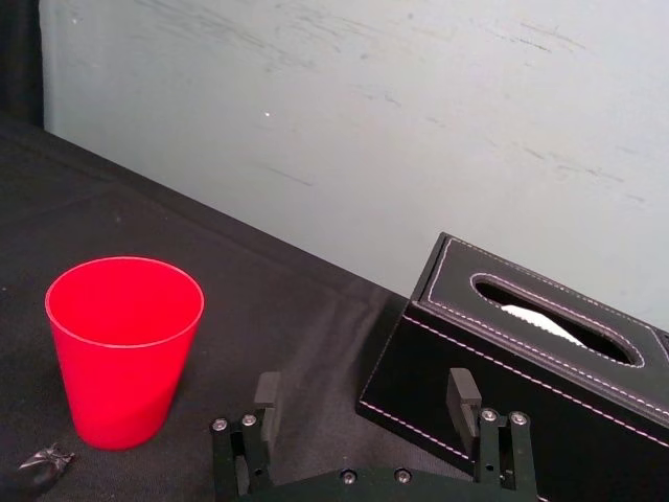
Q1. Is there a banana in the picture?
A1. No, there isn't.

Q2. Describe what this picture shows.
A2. A red cup and a black tissue box with pale stitching sit on a dark cloth in front of a scuffed pale wall, with a black gripper at the bottom edge.

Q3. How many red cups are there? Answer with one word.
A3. One

Q4. What's the z-distance of the spot at pixel (461, 340) from the camera, in centimeters? No need to be exact. Say it as you would aloud.
A4. Twenty-two centimetres.

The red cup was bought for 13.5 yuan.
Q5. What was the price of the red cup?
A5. 13.5 yuan

Q6. What's the distance to the red cup near (124, 349) from the camera position, in centimeters? No need to be exact. Say it as you would aloud.
A6. Sixteen centimetres.

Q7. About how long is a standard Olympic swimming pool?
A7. 50 metres

